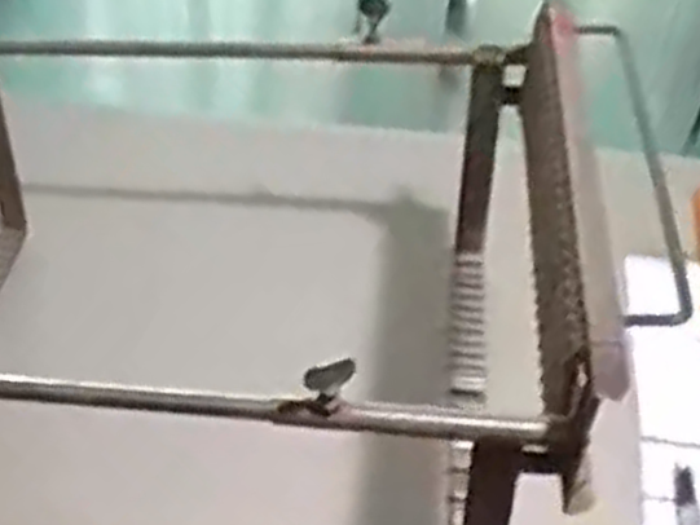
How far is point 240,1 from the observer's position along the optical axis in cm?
174.6

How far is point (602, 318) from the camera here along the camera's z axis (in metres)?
0.51

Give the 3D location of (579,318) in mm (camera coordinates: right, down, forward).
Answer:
(104, 28, 511)

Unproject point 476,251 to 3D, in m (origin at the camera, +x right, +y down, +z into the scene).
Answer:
(0.099, -0.007, 0.882)

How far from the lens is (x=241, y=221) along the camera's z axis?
3.188 ft

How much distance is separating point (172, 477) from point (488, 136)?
0.35m

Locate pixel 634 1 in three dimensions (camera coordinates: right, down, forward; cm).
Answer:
(41.0, -38.0, 170.0)

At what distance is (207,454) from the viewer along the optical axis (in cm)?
68.5

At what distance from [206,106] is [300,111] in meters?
0.16

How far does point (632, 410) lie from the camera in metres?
0.77

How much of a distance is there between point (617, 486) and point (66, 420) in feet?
1.21

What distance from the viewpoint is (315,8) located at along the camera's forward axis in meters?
1.74

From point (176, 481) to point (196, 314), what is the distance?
1.023 ft

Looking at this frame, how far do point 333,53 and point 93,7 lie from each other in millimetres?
1178

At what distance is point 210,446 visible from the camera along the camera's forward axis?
0.69 m

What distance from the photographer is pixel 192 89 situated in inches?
62.58

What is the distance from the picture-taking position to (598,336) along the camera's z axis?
49.7 cm
